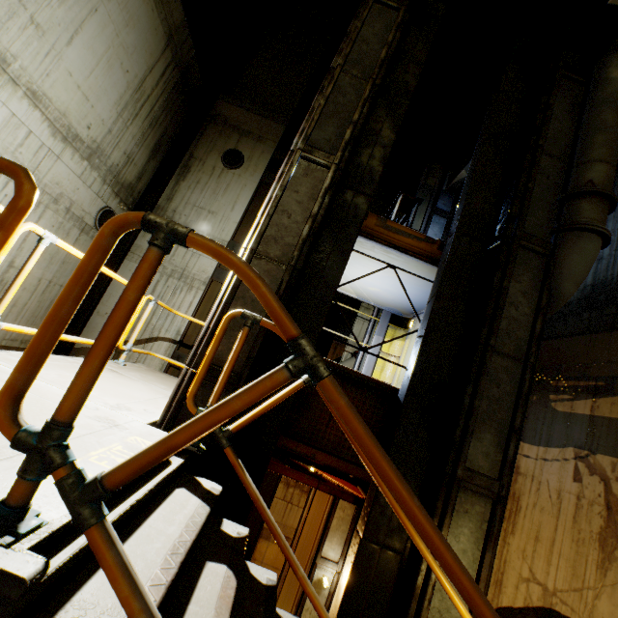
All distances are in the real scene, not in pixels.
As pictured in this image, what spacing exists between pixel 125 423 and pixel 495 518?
380cm

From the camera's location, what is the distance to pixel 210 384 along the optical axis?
3.34 metres

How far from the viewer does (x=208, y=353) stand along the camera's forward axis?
2.97 m

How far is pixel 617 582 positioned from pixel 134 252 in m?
12.8

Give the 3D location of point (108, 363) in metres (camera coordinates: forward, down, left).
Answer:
(5.24, 0.92, 3.40)

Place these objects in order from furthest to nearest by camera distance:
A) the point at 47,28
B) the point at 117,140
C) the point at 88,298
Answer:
the point at 88,298
the point at 117,140
the point at 47,28

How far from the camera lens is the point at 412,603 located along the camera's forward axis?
306 centimetres

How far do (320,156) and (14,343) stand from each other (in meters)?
9.29

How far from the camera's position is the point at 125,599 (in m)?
1.11

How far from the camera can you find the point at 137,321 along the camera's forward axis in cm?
988

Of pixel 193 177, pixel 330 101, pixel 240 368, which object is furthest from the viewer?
pixel 193 177

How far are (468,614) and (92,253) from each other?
13.0ft

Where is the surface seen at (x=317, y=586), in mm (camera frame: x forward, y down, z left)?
(6492, 5833, -172)

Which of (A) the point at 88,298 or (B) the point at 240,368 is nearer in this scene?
(B) the point at 240,368

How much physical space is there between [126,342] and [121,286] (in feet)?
6.11

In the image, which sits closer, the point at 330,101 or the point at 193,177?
the point at 330,101

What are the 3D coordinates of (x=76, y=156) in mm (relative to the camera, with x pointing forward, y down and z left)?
(7707, -3793, 5792)

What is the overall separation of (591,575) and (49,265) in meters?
12.3

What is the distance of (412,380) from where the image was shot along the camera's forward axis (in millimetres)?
3832

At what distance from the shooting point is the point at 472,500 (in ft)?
10.8

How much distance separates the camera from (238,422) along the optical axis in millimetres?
2869

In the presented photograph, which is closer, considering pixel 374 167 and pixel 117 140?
pixel 374 167

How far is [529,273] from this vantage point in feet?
12.9
